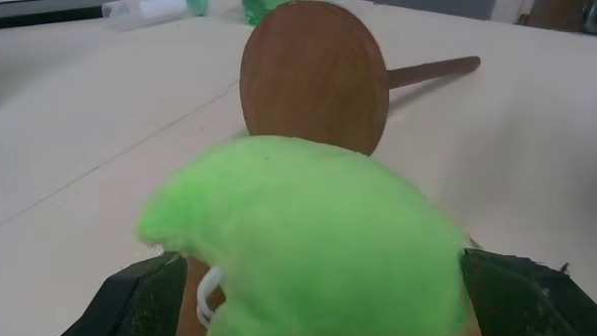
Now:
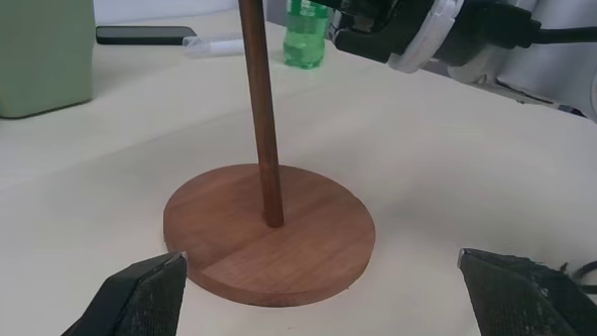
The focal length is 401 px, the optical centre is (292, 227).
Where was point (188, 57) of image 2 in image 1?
[113, 30]
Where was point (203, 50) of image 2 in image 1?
[133, 18]
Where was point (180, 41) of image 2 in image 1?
[98, 12]
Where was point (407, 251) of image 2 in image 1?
hidden
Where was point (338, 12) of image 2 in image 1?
out of view
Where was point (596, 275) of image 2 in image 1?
out of view
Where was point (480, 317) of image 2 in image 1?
on the gripper
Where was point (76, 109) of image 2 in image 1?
out of view
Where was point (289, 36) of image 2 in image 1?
out of view
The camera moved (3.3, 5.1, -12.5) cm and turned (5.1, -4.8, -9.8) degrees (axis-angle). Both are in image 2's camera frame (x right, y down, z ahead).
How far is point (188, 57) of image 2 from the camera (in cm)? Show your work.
In image 1: (113, 30)
Lens distortion: small
With the camera's turn undone = (113, 30) rotated by (-5.1, 4.8, 9.8) degrees = (188, 55)
Shift in y = 55 − 57 = -2 px, too small to triangulate
Estimated depth ≈ 57.6 cm
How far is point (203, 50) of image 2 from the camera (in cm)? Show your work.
In image 1: (133, 18)
Lens distortion: small
With the camera's turn undone = (133, 18) rotated by (-5.1, 4.8, 9.8) degrees = (208, 47)
Shift in x = 208 − 203 = 5 px, too small to triangulate
Estimated depth ≈ 58.6 cm
